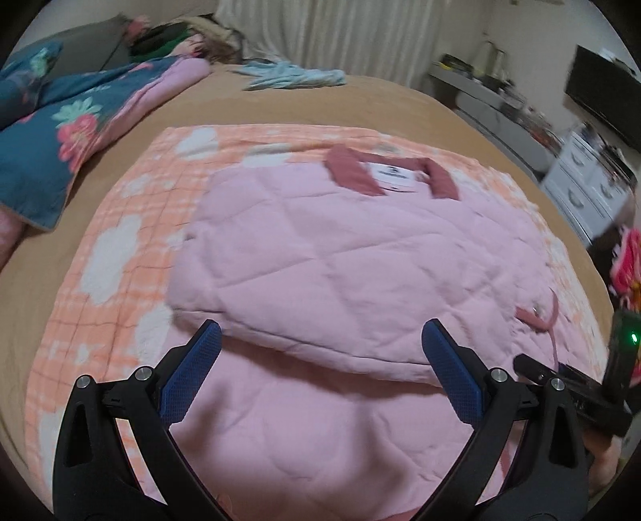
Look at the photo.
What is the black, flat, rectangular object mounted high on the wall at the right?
It appears to be a wall-mounted television.
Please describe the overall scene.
The scene shows a bedroom in which a pink quilted garment with a darker collar is spread on a patterned blanket over a bed. Blue floral bedding and other fabrics rest along the far and left sides of the bed, with curtains, drawers and a wall-mounted screen in the background. Two black gripper jaws with dark blue pads extend into the foreground.
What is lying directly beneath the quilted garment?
An orange and white patterned blanket is lying beneath the garment.
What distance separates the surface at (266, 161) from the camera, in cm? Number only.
39.3
